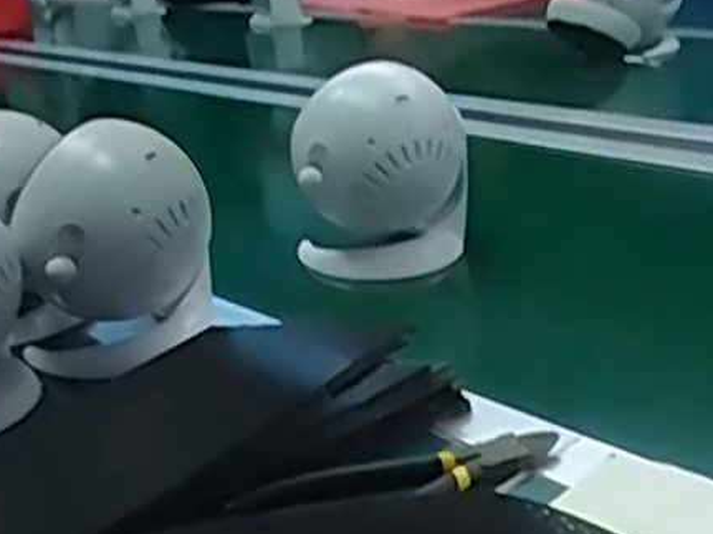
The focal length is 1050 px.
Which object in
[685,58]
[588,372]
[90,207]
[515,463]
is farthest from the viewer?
[685,58]

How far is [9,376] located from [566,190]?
40.2cm

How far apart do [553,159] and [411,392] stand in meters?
0.295

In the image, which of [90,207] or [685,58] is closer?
[90,207]

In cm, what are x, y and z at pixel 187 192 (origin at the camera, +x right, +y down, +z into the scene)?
(-9.6, -4.2, 59.6)

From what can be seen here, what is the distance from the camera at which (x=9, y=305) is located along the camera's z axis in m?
0.552

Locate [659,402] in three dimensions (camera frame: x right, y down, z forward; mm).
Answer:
(231, 103, 808)

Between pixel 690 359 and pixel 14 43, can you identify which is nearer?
pixel 690 359

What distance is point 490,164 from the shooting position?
0.725 m

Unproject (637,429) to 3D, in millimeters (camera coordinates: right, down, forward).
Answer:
(214, 124, 808)

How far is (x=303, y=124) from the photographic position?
2.225 feet

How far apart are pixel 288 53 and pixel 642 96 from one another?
0.630 m

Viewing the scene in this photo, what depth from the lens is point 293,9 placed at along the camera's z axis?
5.387 feet

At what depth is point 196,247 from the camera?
0.605 m

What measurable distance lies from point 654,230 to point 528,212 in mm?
107

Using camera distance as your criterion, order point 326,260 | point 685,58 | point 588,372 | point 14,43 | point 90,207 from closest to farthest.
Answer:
point 90,207, point 326,260, point 588,372, point 685,58, point 14,43

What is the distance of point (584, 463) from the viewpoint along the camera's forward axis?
48.4cm

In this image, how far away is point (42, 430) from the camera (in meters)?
0.549

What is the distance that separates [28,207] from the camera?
0.570 m

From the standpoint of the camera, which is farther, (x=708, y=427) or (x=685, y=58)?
(x=685, y=58)

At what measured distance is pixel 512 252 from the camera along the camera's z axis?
741 millimetres

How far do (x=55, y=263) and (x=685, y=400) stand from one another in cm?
49.9
